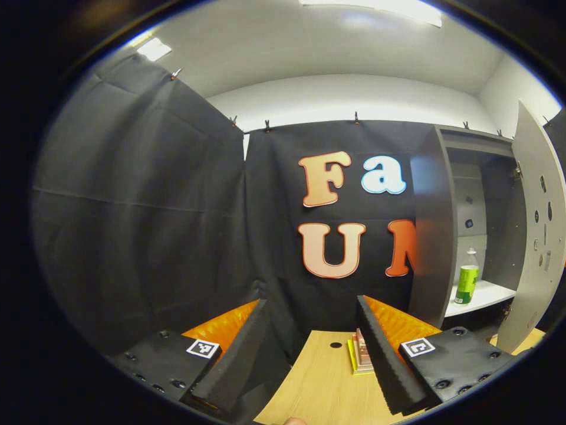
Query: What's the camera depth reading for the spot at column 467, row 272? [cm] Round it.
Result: 32 cm
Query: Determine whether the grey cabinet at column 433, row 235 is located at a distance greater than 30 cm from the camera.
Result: yes
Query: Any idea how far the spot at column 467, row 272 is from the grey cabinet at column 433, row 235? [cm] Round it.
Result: 19 cm
